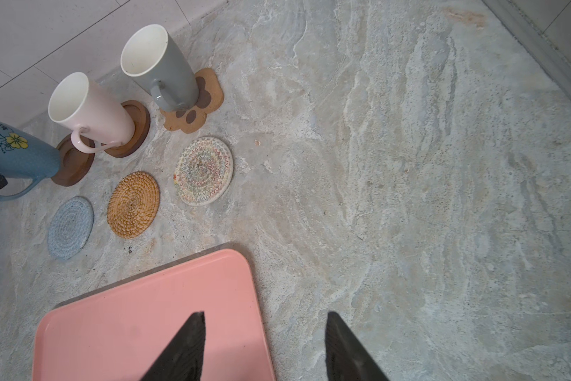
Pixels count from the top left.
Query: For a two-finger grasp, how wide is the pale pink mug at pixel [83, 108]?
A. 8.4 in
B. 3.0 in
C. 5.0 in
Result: B. 3.0 in
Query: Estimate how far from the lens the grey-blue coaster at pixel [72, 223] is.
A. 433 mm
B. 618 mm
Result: A. 433 mm
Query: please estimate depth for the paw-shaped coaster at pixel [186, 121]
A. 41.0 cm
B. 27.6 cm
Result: A. 41.0 cm
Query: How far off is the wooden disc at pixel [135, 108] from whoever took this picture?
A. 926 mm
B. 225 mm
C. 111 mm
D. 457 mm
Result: D. 457 mm
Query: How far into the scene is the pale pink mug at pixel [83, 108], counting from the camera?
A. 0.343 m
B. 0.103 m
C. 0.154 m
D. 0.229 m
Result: A. 0.343 m
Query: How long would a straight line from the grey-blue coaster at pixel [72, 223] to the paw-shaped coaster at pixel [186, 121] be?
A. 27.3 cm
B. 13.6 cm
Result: A. 27.3 cm
